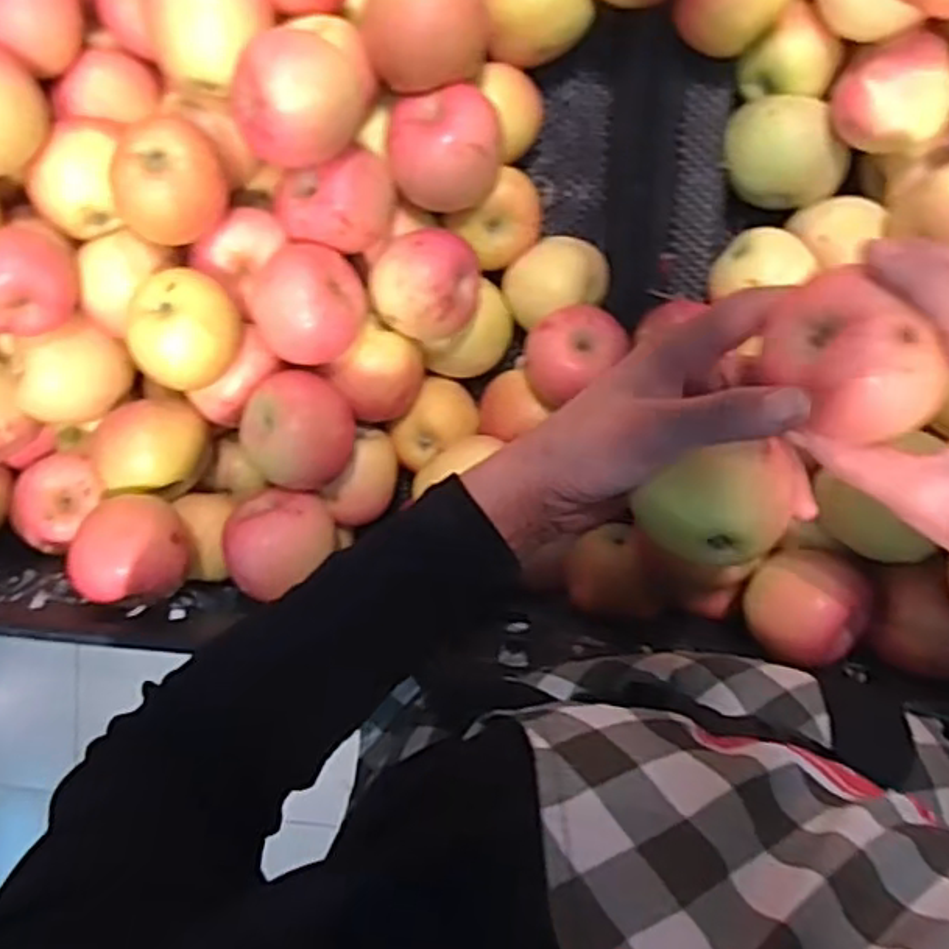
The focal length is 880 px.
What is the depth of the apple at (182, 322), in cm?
48.7
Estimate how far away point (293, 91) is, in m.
0.42
